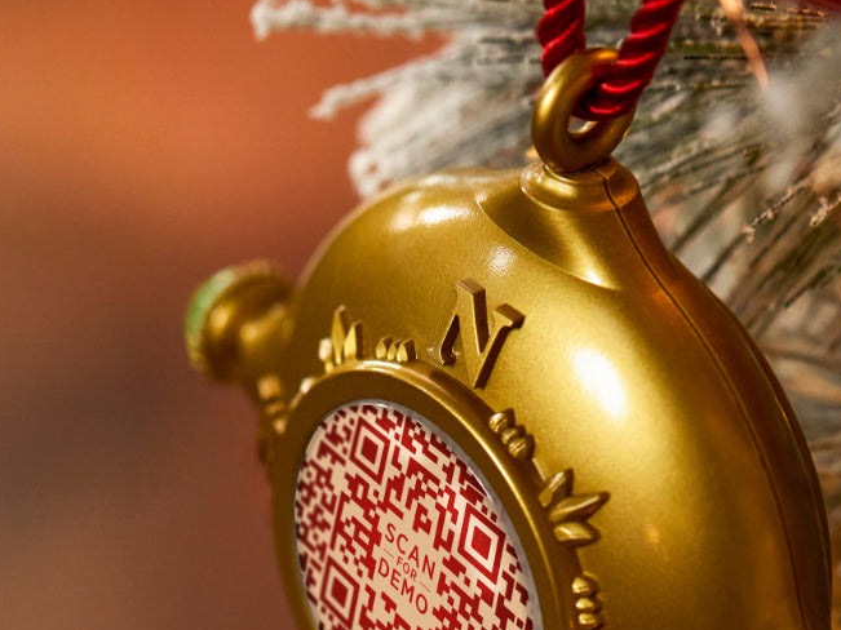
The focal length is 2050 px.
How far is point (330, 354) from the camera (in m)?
0.24
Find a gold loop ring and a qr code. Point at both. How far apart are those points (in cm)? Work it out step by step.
Gold loop ring: at (561, 114), depth ≈ 21.6 cm
Qr code: at (416, 584), depth ≈ 23.6 cm
Gap across the image ≈ 5.2 cm
Depth gap = 23.6 − 21.6 = 2.0 cm
Total distance = √(gap across the image² + depth gap²) = √(5.2² + 2.0²) = 5.6 cm
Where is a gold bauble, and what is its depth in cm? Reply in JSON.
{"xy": [530, 500], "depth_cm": 21.8}
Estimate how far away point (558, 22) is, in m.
0.22
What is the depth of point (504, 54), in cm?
25.7
